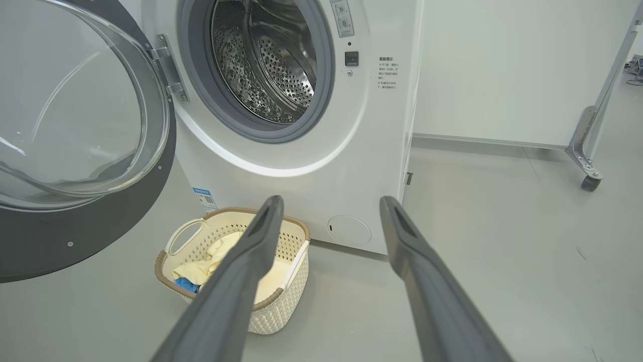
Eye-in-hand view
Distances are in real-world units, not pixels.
Pixel (83,341) and pixel (304,315) sit about 50.3 centimetres from each other.
The distance between the camera and pixel (83,341) comes out to 53.5 centimetres.
The depth at pixel (304,315) is 55.4 centimetres.
